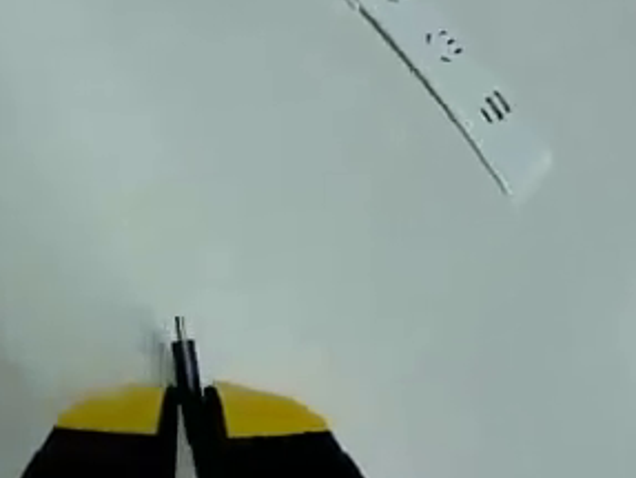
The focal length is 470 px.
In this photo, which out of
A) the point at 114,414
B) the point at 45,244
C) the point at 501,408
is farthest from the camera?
the point at 501,408

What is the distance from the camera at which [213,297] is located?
5.85 inches

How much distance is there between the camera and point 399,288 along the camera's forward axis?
0.585ft

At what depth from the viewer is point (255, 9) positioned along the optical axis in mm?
193

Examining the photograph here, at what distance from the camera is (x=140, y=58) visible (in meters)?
0.16

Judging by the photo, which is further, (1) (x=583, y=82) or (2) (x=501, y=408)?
(1) (x=583, y=82)

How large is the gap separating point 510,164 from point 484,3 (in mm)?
126

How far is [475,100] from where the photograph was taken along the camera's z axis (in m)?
0.23

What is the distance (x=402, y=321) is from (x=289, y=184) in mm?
67

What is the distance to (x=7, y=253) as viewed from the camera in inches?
4.88

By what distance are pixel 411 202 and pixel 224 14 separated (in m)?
0.11

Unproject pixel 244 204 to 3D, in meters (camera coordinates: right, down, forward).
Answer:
(-0.026, -0.012, 0.162)

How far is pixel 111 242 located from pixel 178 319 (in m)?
0.03

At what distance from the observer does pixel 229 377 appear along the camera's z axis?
14.3 cm

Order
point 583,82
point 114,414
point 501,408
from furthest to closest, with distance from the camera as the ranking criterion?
point 583,82 > point 501,408 > point 114,414

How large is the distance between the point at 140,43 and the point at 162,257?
0.09 m

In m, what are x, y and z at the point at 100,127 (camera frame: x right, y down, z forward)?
(-0.076, -0.039, 0.149)

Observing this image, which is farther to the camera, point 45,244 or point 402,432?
point 402,432

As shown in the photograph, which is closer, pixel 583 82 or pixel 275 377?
pixel 275 377

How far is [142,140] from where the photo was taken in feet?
0.51

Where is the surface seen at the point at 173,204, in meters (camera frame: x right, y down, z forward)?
(-0.048, -0.011, 0.152)

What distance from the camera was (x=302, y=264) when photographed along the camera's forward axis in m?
0.17
